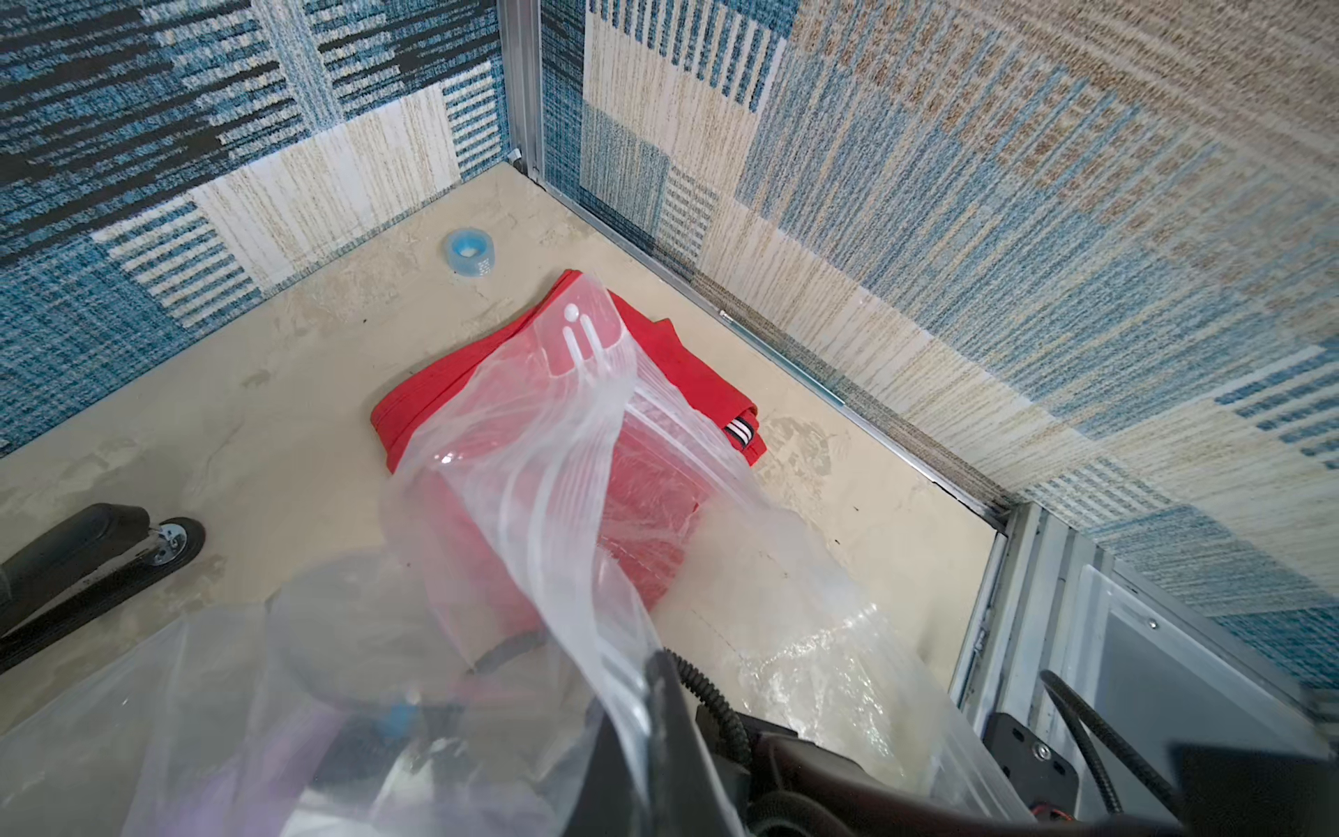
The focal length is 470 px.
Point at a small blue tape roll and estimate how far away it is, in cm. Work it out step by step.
Pixel: (468, 252)
Edge pixels: (443, 252), (494, 252)
Size in the image = 494 - 443 = 51 px
True size ≈ 5.4 cm
Depth = focal length × true size / size in the image = 470 × 5.4 / 51 = 49.8 cm
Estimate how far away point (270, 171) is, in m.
0.425
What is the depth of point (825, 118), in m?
0.397
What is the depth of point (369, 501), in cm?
39.9
